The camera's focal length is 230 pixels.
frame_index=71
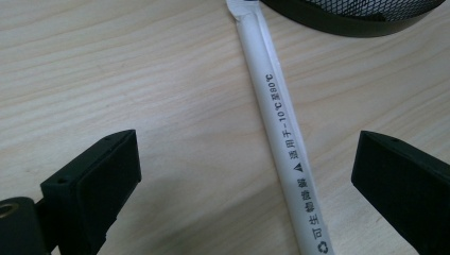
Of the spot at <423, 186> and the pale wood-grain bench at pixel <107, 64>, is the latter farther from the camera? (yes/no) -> yes
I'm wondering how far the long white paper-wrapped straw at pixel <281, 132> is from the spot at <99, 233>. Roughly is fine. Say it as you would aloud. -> nine centimetres
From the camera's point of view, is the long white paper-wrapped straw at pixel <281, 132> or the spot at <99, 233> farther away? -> the long white paper-wrapped straw at pixel <281, 132>
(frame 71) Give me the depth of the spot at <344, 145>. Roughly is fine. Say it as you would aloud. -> thirteen centimetres
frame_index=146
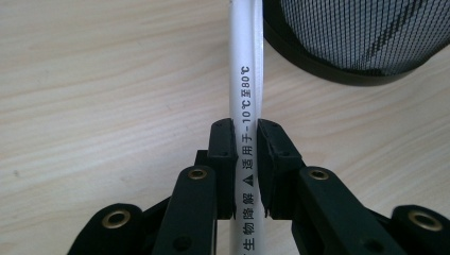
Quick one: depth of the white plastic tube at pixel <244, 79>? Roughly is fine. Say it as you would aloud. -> ten centimetres
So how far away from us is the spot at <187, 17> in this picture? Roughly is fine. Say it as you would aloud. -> twenty-three centimetres
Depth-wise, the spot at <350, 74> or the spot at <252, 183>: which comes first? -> the spot at <252, 183>
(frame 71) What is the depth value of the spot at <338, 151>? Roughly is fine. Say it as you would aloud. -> thirteen centimetres
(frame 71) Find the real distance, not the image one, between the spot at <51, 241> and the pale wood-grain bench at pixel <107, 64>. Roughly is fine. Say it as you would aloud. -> ten centimetres
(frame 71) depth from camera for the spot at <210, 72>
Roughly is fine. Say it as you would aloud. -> fourteen centimetres
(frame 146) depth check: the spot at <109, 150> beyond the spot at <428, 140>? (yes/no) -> no
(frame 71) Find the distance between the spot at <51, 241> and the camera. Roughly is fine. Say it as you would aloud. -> six centimetres
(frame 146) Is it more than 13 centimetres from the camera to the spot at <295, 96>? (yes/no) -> yes
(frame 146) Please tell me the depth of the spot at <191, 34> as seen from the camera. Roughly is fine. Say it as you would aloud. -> twenty-two centimetres
